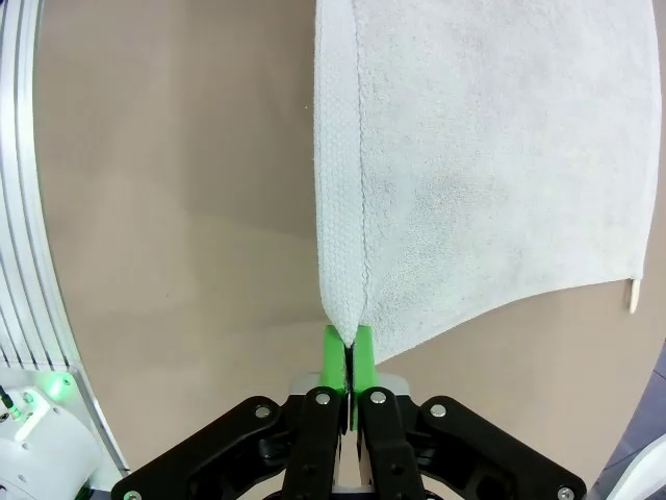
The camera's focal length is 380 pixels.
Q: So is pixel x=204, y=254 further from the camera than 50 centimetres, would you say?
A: No.
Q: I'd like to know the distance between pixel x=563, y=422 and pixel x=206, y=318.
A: About 36.5 centimetres.
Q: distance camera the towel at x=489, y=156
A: About 21.4 centimetres.
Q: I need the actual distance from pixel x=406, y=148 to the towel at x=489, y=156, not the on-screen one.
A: About 5.7 centimetres.
